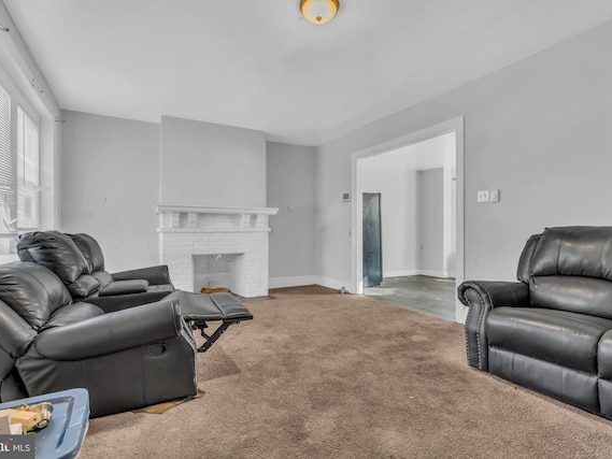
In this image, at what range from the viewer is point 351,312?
415cm

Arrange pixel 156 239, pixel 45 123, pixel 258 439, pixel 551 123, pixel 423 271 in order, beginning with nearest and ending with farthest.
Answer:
1. pixel 258 439
2. pixel 551 123
3. pixel 45 123
4. pixel 156 239
5. pixel 423 271

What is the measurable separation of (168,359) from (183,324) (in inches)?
9.8

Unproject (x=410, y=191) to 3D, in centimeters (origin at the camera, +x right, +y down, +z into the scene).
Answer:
(243, -87, 791)

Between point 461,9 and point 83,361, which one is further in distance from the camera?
point 461,9

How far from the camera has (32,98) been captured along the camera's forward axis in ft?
11.1

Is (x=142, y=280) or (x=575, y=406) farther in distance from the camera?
(x=142, y=280)

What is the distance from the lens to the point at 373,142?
4.90m

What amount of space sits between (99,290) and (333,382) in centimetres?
191

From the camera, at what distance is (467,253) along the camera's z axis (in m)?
3.63

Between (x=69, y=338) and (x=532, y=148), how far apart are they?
3713mm

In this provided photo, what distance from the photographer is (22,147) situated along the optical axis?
3311 millimetres

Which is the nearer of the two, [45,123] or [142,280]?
[142,280]

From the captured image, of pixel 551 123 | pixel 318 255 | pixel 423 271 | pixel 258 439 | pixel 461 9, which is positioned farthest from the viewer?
pixel 423 271

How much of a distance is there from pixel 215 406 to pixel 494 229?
297 cm

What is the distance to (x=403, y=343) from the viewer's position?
303 cm

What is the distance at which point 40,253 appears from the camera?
2.28 metres

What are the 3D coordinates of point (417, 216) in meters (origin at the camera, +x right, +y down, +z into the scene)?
(2.63, -0.30, 8.00)

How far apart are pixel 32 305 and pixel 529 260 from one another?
10.7 ft

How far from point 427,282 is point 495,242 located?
3.49 metres

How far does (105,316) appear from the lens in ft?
5.71

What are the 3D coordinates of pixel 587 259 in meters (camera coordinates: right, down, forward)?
(1.90, 0.20, 2.30)

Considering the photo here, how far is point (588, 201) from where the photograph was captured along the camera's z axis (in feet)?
8.89
